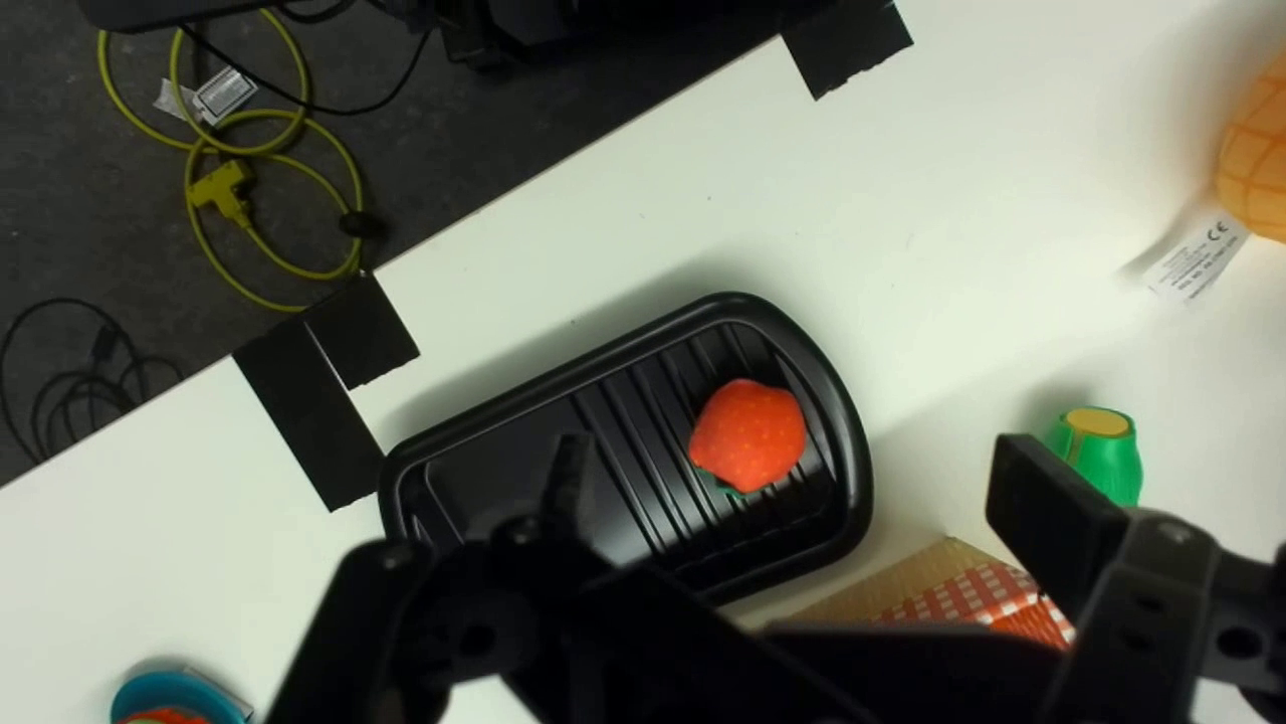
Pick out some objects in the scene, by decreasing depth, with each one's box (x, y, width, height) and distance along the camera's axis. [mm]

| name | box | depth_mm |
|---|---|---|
| black cable | [0, 297, 183, 167] | 1358 |
| black tray | [379, 293, 494, 310] | 388 |
| red checkered box | [791, 538, 283, 112] | 344 |
| red toy strawberry | [688, 379, 119, 116] | 342 |
| green plastic object | [1044, 407, 99, 100] | 337 |

